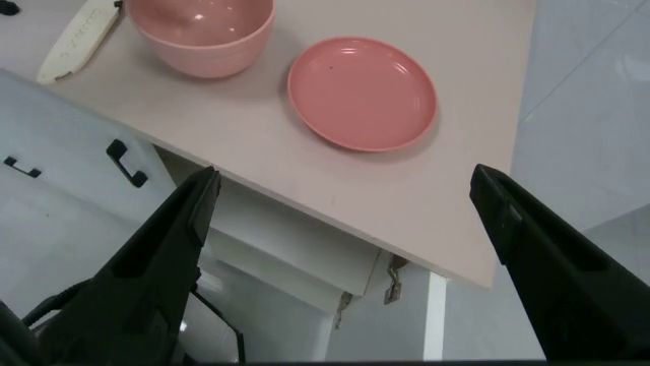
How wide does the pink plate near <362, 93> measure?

Maybe 16.4 cm.

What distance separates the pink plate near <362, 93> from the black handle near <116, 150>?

About 33.3 cm, straight-line.

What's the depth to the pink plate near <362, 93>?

Estimated at 38.7 cm.

